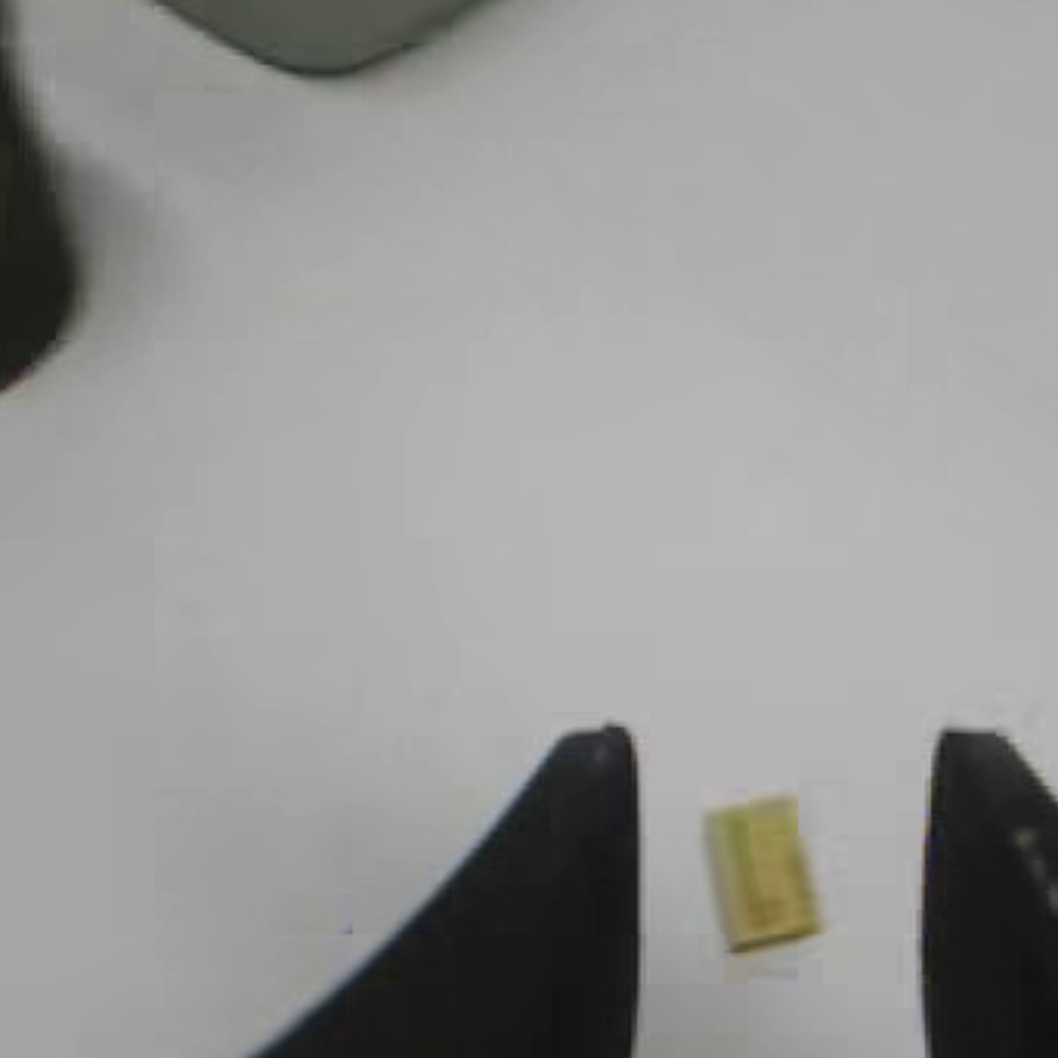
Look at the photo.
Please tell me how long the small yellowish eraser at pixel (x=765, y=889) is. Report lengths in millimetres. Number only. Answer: 33
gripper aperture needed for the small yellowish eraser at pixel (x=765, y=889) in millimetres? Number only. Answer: 23
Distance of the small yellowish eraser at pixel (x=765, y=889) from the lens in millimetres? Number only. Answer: 369
